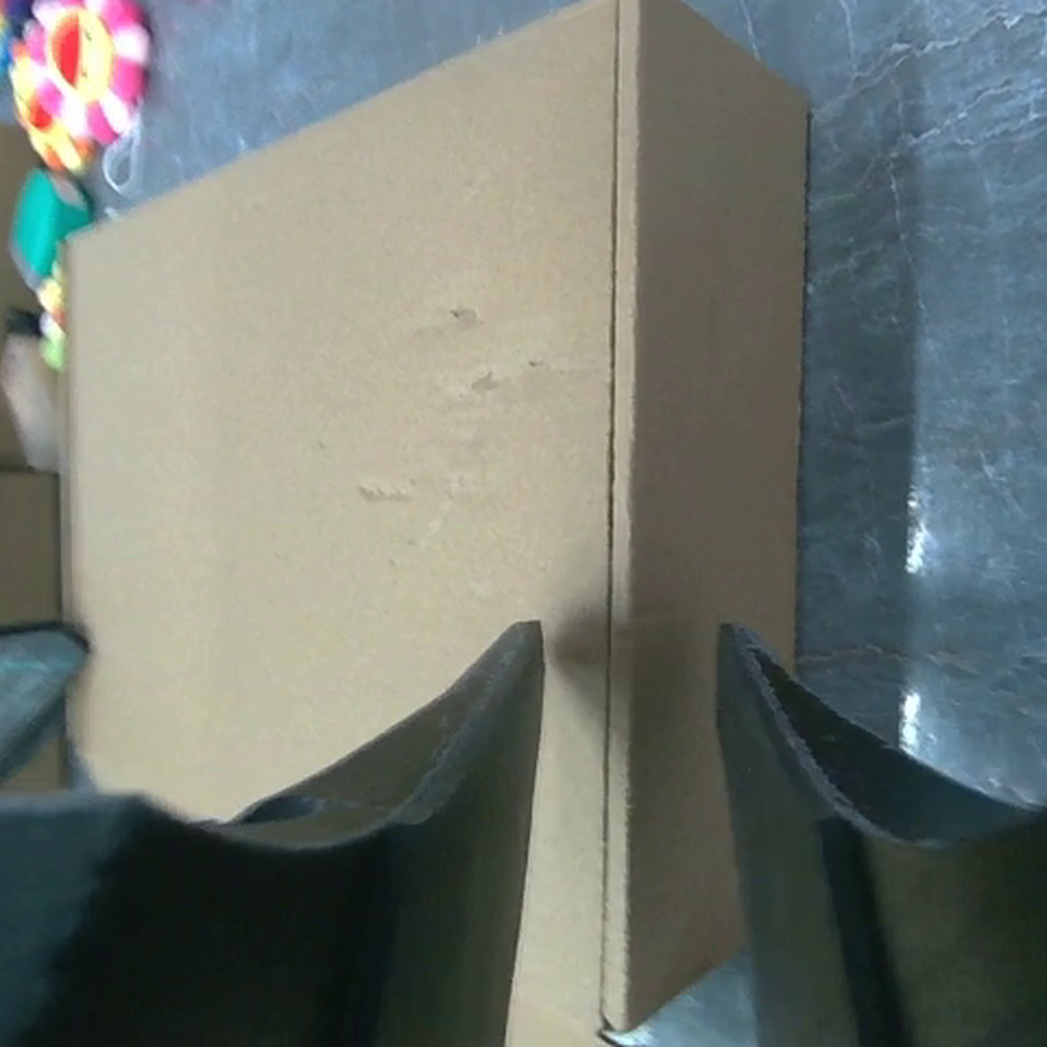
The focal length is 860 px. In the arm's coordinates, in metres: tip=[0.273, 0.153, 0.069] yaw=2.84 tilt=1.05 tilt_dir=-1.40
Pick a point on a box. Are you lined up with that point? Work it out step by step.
Box: at (435, 376)
Where the gripper would land if lowered vertically: (630, 644)
Offset right in the image ≈ -0.044 m
Offset up in the image ≈ 0.052 m
Image right, in the arm's axes = (cos(yaw), sin(yaw)) = (cos(2.84), sin(2.84)) = (-0.955, 0.297)
Image up, in the arm's axes = (-sin(yaw), cos(yaw)) = (-0.297, -0.955)
Move = offset right · image right + offset up · image up = -0.044 · (-0.955, 0.297) + 0.052 · (-0.297, -0.955) = (0.027, -0.063) m
Goal = tip + move = (0.273, 0.153) + (0.027, -0.063) = (0.300, 0.090) m
Distance to move = √(0.027² + (-0.063)²) = 0.069 m
Lined up (within 0.02 m)? 0.069 ≥ 0.02, so no
